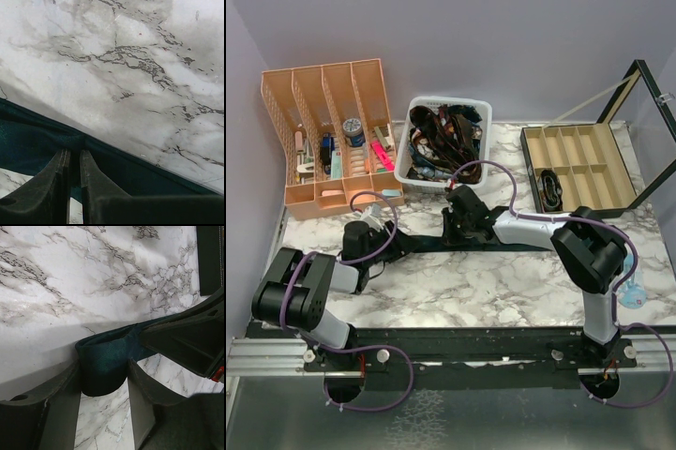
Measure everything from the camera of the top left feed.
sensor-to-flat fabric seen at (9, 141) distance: 14.5 centimeters
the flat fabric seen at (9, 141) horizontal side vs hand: left
